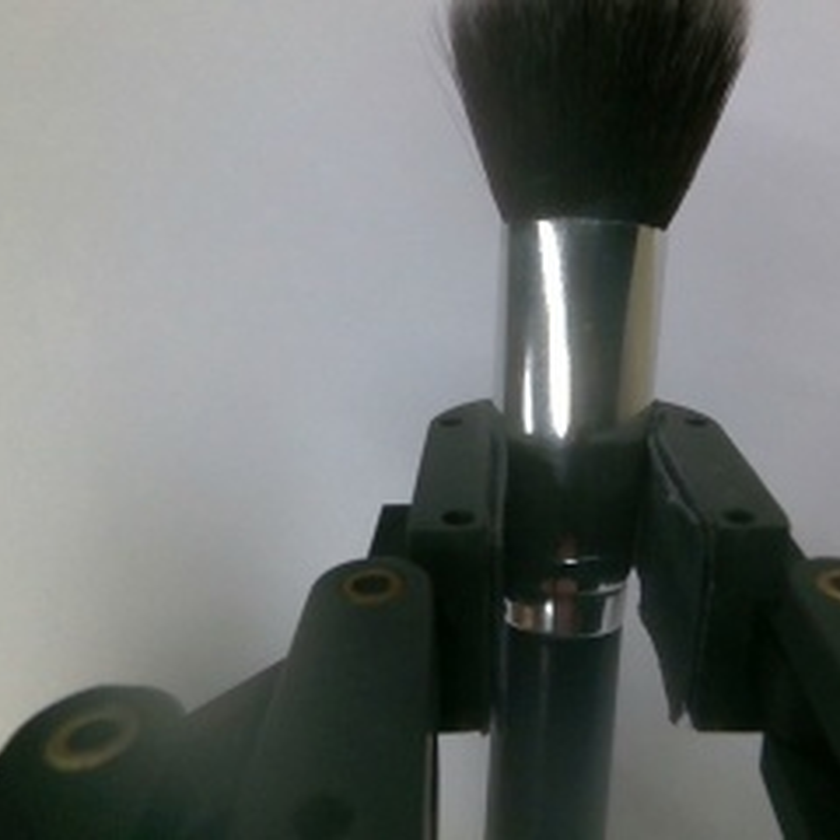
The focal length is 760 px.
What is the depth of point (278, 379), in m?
0.21
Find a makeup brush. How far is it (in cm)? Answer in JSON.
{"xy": [593, 78], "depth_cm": 7.1}
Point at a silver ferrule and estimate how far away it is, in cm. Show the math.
Position in the image: (582, 264)
Edge pixels: (561, 631), (585, 222)
Span in the image = √((585 - 561)² + (631 - 222)²) = 410 px
True span ≈ 4.3 cm
Distance = focal length × true span / span in the image = 760 × 4.3 / 410 = 8.0 cm
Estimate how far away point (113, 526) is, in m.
0.20
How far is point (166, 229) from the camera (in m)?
0.25
